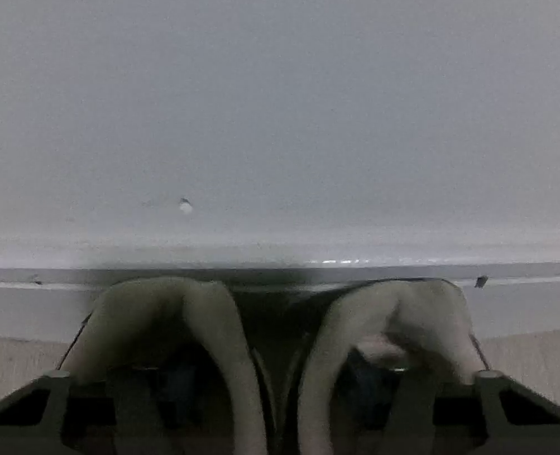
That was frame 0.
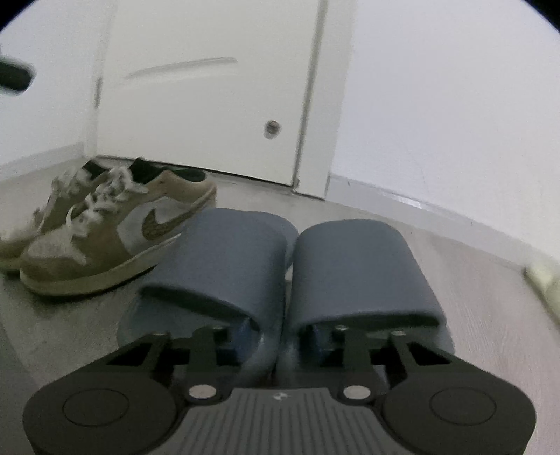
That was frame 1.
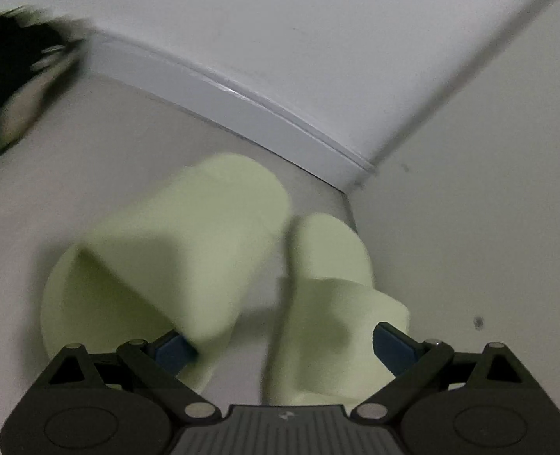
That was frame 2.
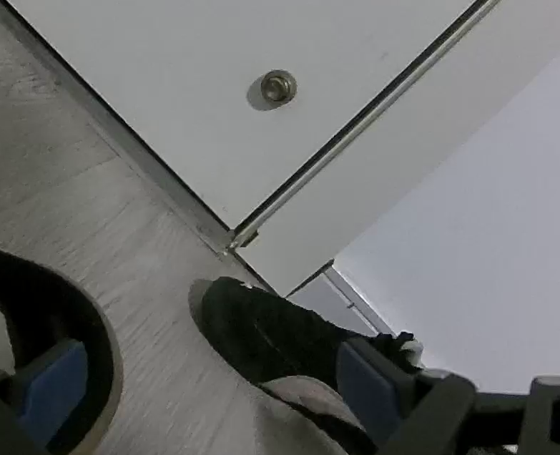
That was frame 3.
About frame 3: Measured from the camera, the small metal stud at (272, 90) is 46 cm away.
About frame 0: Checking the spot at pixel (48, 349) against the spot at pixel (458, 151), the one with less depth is the spot at pixel (458, 151).
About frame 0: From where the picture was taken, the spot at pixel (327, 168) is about 15 cm away.
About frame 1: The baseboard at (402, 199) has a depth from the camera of 58 cm.
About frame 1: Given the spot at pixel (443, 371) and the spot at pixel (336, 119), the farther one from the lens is the spot at pixel (336, 119).
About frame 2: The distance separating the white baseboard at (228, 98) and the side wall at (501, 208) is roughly 34 cm.
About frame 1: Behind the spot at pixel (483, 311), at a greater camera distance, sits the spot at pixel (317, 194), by 40 cm.
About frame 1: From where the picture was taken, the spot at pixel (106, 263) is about 22 cm away.
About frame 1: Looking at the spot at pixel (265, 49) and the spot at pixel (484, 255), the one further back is the spot at pixel (265, 49).
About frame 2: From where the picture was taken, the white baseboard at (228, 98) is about 35 cm away.
